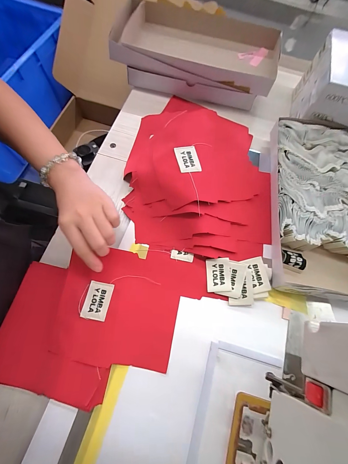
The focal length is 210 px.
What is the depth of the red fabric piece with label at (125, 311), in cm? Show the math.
Edges: (117, 249), (117, 364)
Physical span: about 16.2 cm
Apparent span = 364 - 249 = 115 px
Distance from the camera = focal length * physical span / apparent span = 210 * 16.2 / 115 = 29.6 cm
